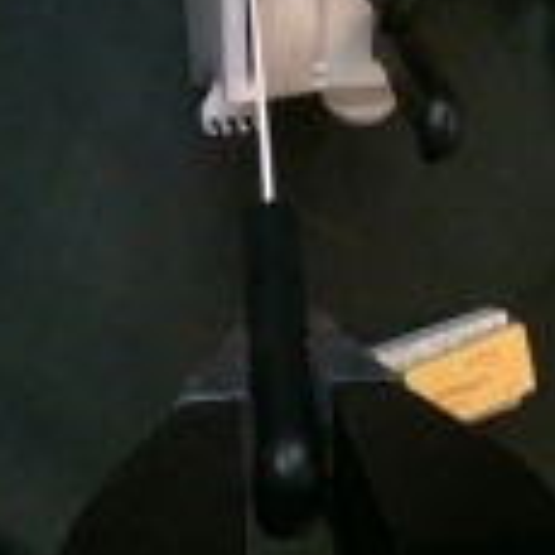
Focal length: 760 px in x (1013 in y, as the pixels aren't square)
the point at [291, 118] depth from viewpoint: 38.0 centimeters.
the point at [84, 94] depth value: 35.8 centimeters.
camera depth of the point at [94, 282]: 36.2 centimeters.
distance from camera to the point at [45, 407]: 36.1 centimeters.
